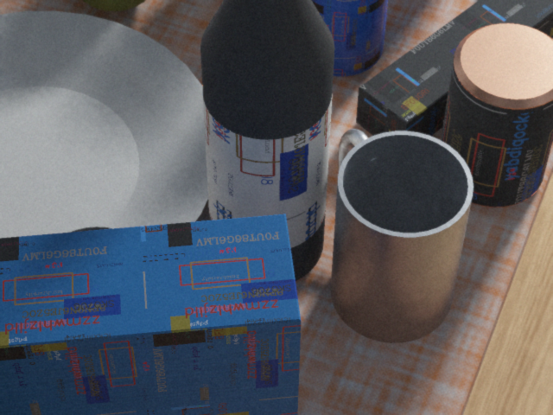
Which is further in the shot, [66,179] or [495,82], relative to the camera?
[66,179]

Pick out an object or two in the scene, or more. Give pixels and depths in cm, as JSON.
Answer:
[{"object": "can", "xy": [502, 111], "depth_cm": 86.8}]

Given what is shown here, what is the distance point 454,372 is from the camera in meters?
0.87

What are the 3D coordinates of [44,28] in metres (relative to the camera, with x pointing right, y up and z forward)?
(-0.171, 0.132, 1.024)

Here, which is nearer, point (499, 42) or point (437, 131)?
point (499, 42)

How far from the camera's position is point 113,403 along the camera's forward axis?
2.216ft

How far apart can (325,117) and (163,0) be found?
30.8 centimetres

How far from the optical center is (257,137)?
0.79m

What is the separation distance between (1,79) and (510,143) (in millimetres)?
374

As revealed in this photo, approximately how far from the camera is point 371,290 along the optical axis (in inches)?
33.22

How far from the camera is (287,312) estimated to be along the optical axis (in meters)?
0.64

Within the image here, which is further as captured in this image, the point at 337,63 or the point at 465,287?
the point at 337,63

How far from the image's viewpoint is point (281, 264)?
65.3cm

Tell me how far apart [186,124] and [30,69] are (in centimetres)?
13.1

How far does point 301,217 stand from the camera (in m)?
0.86

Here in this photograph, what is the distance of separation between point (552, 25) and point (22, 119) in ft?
1.29

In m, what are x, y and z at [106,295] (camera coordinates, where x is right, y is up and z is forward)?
(-0.079, -0.041, 0.642)

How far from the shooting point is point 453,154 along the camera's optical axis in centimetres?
83.1
